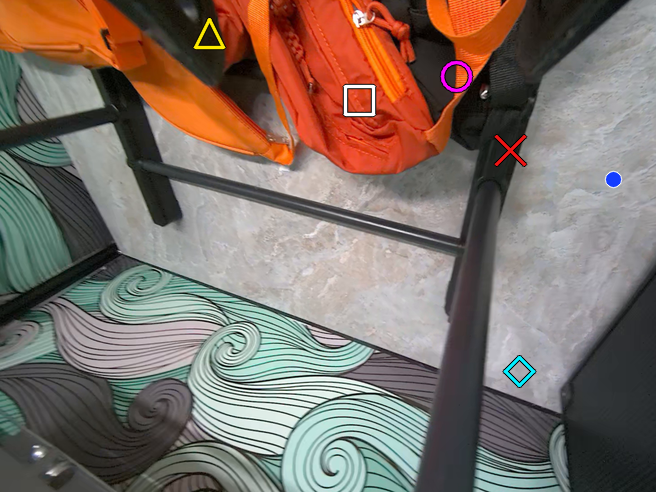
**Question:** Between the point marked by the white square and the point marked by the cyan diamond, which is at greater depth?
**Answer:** The point marked by the cyan diamond.

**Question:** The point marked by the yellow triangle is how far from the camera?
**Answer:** 8.9 centimetres.

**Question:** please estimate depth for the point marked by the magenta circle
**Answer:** 24.9 centimetres.

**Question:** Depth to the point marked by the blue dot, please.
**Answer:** 25.8 centimetres.

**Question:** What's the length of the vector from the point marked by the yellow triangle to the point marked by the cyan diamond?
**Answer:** 52.8 centimetres.

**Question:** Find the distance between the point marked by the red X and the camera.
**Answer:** 26.3 centimetres.

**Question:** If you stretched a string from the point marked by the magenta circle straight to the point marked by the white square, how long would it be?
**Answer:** 8.8 centimetres.

